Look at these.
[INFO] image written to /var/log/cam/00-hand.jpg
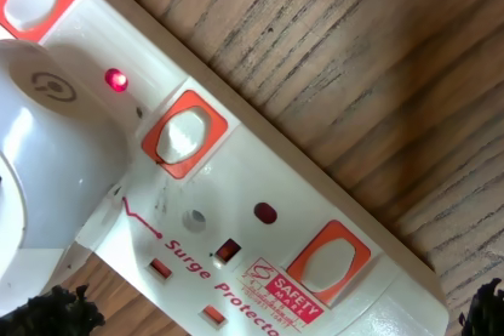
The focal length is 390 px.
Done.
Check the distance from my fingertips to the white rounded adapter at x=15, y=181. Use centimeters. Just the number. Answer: 6.4
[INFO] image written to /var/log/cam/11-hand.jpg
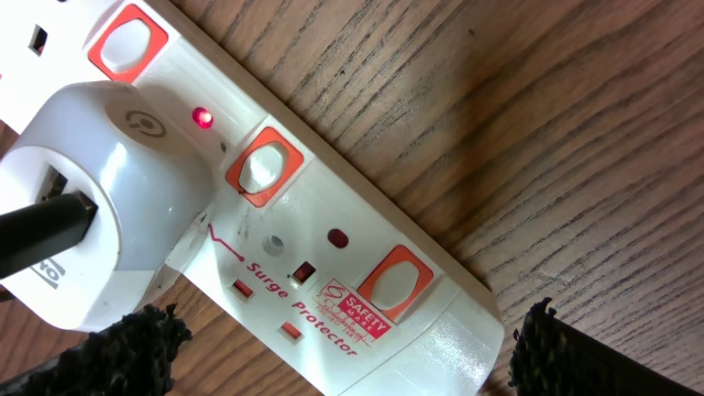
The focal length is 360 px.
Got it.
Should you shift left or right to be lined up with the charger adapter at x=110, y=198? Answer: left
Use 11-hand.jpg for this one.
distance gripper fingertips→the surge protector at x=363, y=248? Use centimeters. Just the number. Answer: 2.6
